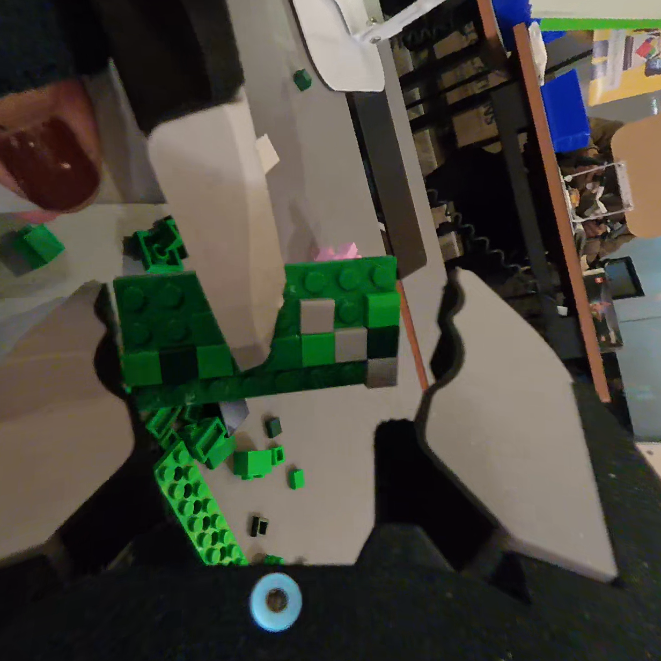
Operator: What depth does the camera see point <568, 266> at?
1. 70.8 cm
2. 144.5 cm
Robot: 2.
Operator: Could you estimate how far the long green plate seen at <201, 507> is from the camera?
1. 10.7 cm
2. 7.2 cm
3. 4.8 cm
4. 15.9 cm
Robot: 4.
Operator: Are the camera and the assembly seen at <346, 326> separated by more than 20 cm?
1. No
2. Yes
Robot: 1.
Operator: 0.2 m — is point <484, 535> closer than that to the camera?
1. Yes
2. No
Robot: 1.
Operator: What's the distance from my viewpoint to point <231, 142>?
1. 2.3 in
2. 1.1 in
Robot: 1.
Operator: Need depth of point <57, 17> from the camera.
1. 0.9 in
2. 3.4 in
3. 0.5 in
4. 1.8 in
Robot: 4.
